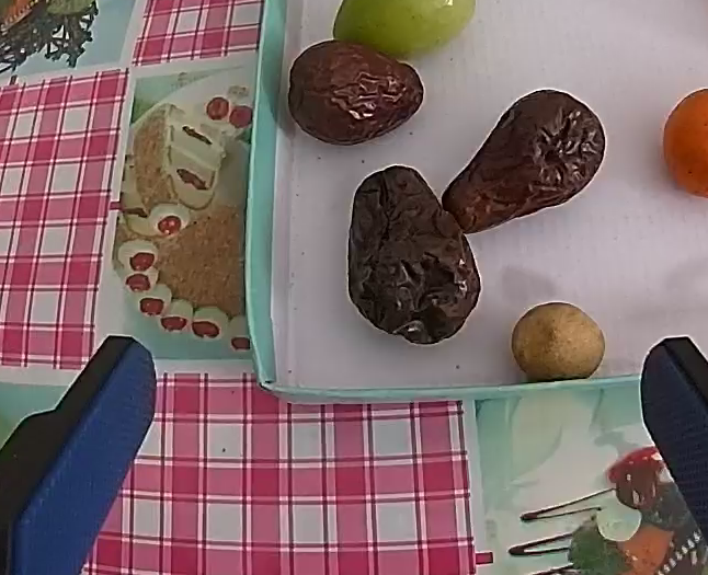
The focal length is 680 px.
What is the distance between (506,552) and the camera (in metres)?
0.185

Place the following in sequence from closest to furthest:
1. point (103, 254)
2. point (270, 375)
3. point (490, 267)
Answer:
point (270, 375)
point (490, 267)
point (103, 254)

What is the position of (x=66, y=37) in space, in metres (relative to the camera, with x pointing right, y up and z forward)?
(-0.132, 0.107, 0.268)

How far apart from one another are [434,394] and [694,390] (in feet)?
0.343

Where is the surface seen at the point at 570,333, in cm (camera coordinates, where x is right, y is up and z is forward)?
(5.9, -1.4, 18.0)

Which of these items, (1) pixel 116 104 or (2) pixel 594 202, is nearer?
(2) pixel 594 202

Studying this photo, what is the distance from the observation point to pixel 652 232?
0.208 metres

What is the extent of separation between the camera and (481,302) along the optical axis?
209mm

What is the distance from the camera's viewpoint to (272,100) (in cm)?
21.9

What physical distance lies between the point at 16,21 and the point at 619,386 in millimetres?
301

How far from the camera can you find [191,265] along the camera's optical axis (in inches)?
8.94

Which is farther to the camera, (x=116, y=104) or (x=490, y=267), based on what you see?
(x=116, y=104)

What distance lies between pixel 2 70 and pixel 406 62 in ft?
0.615

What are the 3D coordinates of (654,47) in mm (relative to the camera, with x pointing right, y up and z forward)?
(116, 89, 227)

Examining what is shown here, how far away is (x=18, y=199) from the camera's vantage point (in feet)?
0.800

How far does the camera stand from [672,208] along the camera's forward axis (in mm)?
209

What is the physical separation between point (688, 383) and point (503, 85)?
16.4cm

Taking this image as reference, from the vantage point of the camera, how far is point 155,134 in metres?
0.245

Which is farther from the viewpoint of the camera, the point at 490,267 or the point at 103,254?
the point at 103,254

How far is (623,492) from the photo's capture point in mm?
187

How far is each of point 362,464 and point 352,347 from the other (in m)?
0.037

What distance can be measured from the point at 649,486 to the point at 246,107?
192mm

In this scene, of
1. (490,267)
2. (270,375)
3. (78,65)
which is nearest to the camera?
(270,375)
